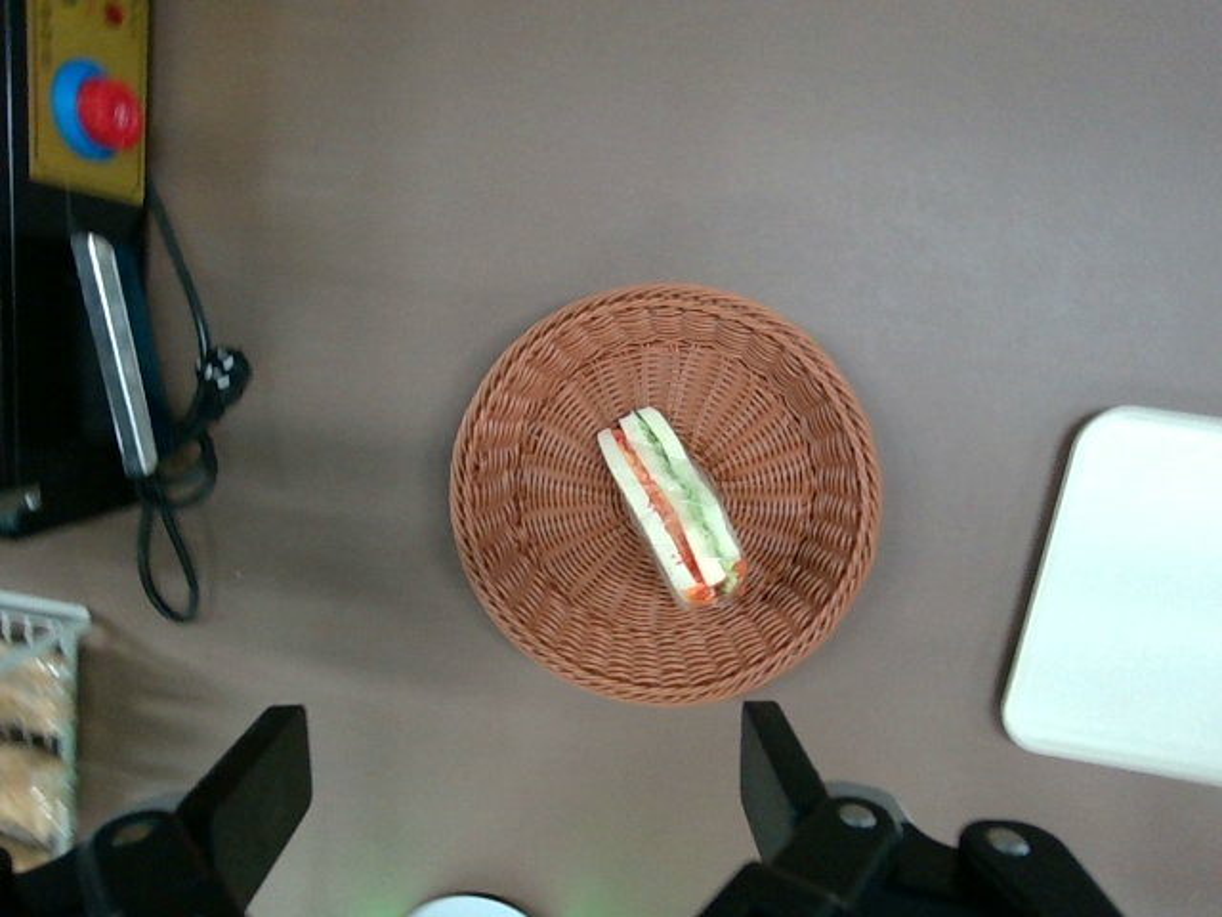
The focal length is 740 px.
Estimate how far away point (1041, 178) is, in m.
0.50
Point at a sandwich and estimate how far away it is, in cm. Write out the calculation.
Location: (673, 505)
Edges: (640, 527), (710, 490)
Size in pixels = sqrt((710 - 640)^2 + (527 - 490)^2) = 79 px
Actual size: about 5.0 cm
Distance = focal length * actual size / size in pixels = 740 * 5.0 / 79 = 46.8 cm
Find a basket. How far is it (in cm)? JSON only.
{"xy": [537, 575], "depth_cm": 56.0}
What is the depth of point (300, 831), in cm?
64.1
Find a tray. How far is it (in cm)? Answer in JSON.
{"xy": [1127, 595], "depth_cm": 54.2}
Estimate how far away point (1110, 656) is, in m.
0.55
